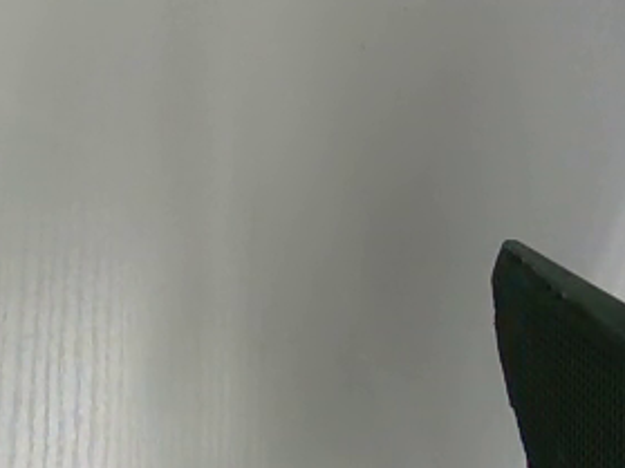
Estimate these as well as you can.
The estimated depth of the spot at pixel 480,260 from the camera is 370 millimetres.
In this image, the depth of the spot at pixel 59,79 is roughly 351 millimetres.
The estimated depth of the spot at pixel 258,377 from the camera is 353 millimetres.
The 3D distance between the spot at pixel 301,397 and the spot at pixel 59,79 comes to 162 millimetres.
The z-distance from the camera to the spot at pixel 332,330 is 359 millimetres.
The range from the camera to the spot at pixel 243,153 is 360 millimetres.
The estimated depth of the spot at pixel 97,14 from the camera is 356 millimetres.
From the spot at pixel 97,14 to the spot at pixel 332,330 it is 162 millimetres.
